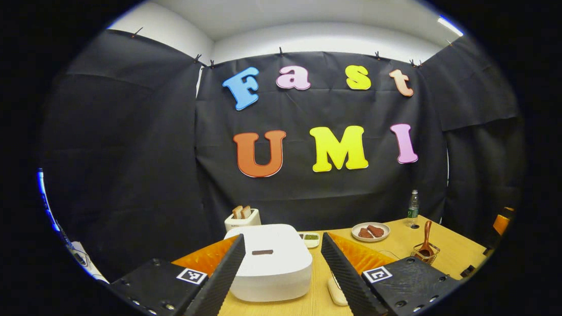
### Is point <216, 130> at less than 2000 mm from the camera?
yes

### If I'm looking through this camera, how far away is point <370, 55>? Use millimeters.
It's 897 mm away.

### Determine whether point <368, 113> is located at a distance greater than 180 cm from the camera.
no

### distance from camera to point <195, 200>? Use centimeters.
It's about 83.5 cm away.

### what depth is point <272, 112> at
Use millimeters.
About 942 mm from the camera.

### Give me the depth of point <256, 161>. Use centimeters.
Around 91.5 cm.

